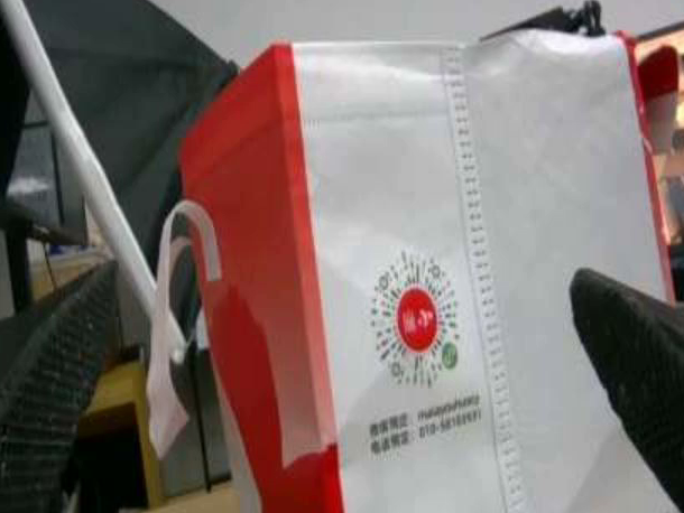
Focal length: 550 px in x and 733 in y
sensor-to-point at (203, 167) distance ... 306 mm
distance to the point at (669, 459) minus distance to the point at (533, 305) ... -176 mm
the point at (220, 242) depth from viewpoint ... 299 mm
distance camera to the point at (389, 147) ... 251 mm
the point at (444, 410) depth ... 251 mm
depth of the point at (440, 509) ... 246 mm
